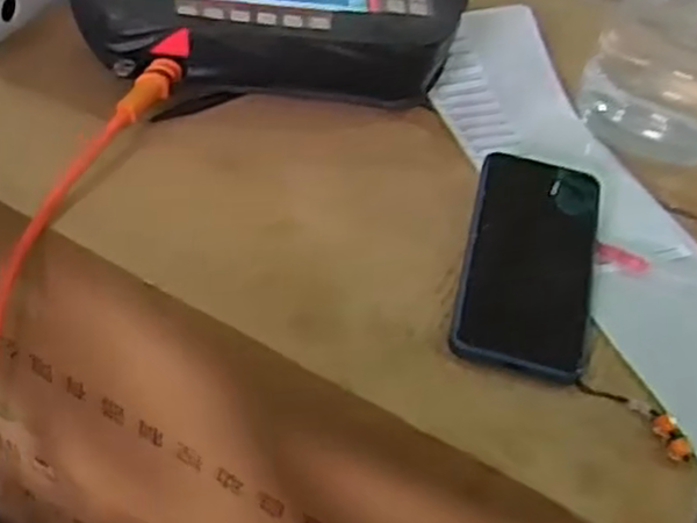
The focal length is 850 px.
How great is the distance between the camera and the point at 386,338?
0.50m

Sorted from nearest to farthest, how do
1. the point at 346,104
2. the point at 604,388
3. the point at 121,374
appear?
1. the point at 604,388
2. the point at 121,374
3. the point at 346,104

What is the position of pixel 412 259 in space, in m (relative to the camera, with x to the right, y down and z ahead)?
(0.038, 0.000, 0.529)

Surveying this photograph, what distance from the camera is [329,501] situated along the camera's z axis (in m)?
0.53

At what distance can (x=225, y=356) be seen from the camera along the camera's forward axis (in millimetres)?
503

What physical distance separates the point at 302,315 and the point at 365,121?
0.18 meters

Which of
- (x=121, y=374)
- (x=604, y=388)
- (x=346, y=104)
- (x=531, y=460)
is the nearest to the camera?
(x=531, y=460)

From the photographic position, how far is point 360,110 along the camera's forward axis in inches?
24.70

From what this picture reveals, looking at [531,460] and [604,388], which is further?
[604,388]

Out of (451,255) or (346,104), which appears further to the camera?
(346,104)

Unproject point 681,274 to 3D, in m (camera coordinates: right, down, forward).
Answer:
(0.217, 0.011, 0.595)

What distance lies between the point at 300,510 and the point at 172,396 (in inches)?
4.50

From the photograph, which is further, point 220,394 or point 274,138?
point 274,138

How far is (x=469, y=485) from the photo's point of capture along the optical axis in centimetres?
46.5

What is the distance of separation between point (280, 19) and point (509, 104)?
0.20m

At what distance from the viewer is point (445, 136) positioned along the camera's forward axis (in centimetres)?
63.9

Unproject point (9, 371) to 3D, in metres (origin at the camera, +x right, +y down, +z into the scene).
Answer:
(-0.262, 0.084, 0.627)

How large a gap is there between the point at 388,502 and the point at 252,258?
169 millimetres

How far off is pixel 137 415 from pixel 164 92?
0.23 metres

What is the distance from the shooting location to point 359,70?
2.032 ft

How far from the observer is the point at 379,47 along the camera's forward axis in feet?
1.98

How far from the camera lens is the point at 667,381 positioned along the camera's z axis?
64.3 cm

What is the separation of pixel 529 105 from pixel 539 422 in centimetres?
28.9
